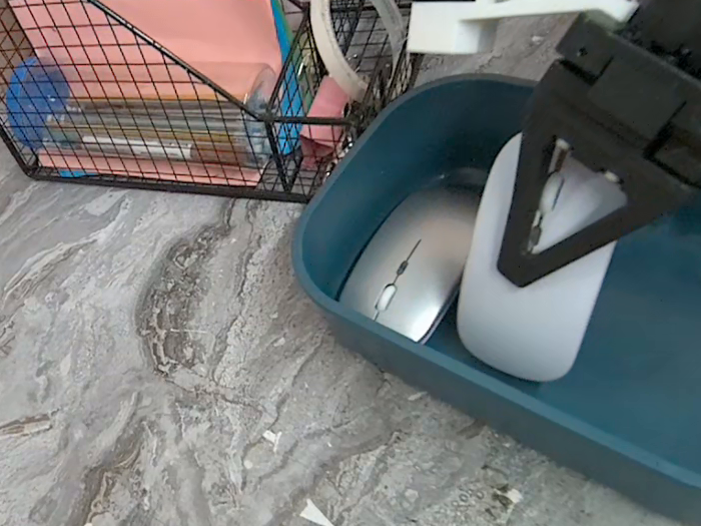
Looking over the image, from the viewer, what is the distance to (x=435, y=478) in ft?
1.169

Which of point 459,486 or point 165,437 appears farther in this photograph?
point 165,437

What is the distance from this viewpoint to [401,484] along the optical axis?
0.356 m

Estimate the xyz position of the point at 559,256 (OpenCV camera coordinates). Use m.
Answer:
(0.083, -0.001, 0.328)

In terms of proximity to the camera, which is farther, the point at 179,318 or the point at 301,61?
the point at 301,61

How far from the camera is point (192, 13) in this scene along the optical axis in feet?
1.551

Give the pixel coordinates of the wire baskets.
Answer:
[88, 55]

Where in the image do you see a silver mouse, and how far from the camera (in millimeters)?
(398, 277), 396 millimeters

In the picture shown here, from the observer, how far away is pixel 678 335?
1.266ft

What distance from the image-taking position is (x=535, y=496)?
13.67 inches

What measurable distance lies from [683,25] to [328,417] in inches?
8.66

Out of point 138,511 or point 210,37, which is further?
point 210,37

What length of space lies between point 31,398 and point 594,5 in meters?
0.361

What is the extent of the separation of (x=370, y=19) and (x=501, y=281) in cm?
29.6

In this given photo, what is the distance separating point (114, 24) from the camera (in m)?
0.486

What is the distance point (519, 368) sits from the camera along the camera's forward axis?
1.196ft

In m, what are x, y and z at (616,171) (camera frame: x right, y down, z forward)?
(0.092, -0.030, 0.296)

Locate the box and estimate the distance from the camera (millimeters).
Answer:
(609, 456), 303 millimeters

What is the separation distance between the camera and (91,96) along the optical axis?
1.740 feet

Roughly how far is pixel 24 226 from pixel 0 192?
57mm
